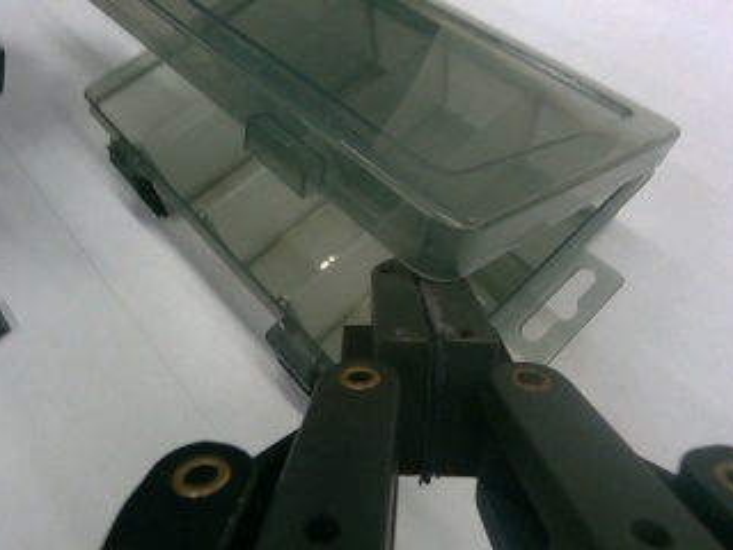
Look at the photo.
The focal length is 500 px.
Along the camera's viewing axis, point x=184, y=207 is 7.1 inches out.
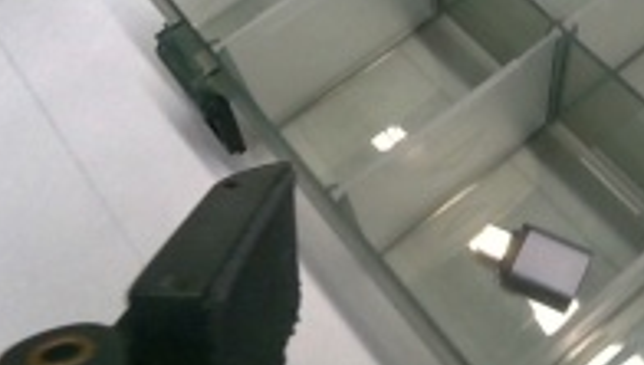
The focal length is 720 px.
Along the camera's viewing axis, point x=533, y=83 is 6.3 inches out.
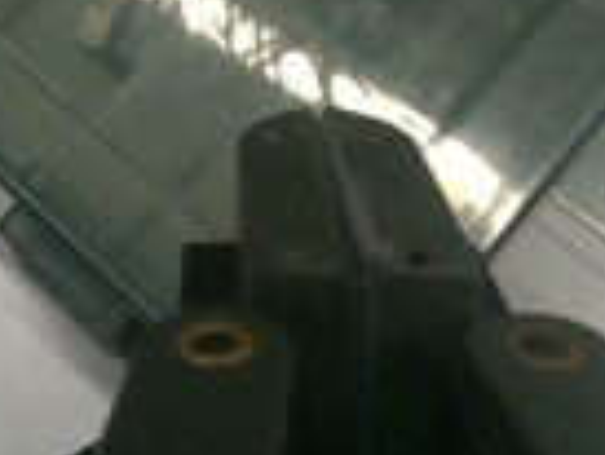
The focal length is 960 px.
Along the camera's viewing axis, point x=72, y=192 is 4.7 inches out.
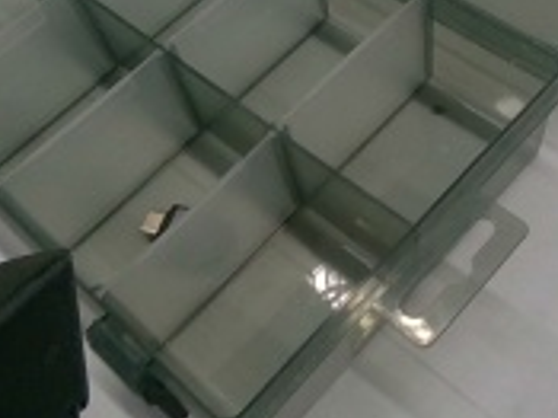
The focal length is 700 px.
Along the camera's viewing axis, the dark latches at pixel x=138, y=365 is 6.7 inches out.
